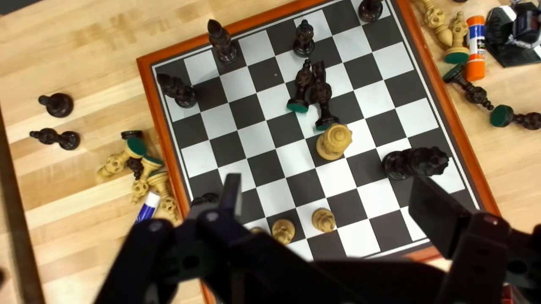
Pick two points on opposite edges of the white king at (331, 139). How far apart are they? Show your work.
Physical span ≈ 2.9 cm
Opposite edges: (324, 131), (343, 152)
Span in pixels = √((343 - 324)² + (152 - 131)²) = 28 px
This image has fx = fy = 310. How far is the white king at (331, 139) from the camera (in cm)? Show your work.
Distance = focal length × physical span / span in pixels = 310 × 2.9 / 28 = 32.1 cm
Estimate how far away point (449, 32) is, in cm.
39.7
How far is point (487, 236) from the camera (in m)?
0.10
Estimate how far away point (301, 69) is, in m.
0.39
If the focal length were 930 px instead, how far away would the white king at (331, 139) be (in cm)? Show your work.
Distance = focal length × physical span / span in pixels = 930 × 2.9 / 28 = 96.3 cm
